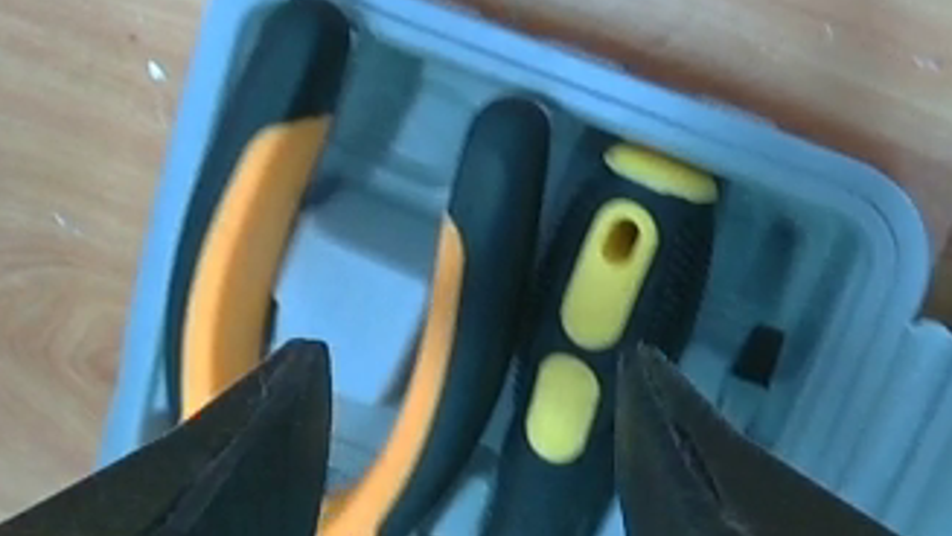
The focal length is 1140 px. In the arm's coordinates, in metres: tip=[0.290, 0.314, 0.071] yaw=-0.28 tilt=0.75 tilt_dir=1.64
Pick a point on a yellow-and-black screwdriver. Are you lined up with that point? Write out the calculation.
Yellow-and-black screwdriver: at (621, 284)
Spot straight below the gripper: (531, 322)
Error right in the image: about 0.015 m
Error up in the image: about 0.007 m
Image right, in the arm's axes = (cos(yaw), sin(yaw)) = (cos(-0.28), sin(-0.28)) = (0.961, -0.276)
Image up, in the arm's axes = (-sin(yaw), cos(yaw)) = (0.276, 0.961)
Move = error right * image right + error up * image up = 0.015 * (0.961, -0.276) + 0.007 * (0.276, 0.961) = (0.016, 0.003) m
Goal = tip + move = (0.290, 0.314) + (0.016, 0.003) = (0.306, 0.317) m
Distance to move = sqrt(0.016^2 + 0.003^2) = 0.016 m
Lined up (within 0.02 m)? 0.016 < 0.02, so yes
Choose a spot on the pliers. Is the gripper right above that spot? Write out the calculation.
Pliers: at (266, 147)
Spot straight below the gripper: (531, 322)
Error right in the image: about -0.040 m
Error up in the image: about 0.027 m
Image right, in the arm's axes = (cos(yaw), sin(yaw)) = (cos(-0.28), sin(-0.28)) = (0.961, -0.276)
Image up, in the arm's axes = (-sin(yaw), cos(yaw)) = (0.276, 0.961)
Move = error right * image right + error up * image up = -0.040 * (0.961, -0.276) + 0.027 * (0.276, 0.961) = (-0.031, 0.037) m
Goal = tip + move = (0.290, 0.314) + (-0.031, 0.037) = (0.259, 0.351) m
Distance to move = sqrt((-0.031)^2 + 0.037^2) = 0.048 m
Lined up (within 0.02 m)? 0.048 >= 0.02, so no
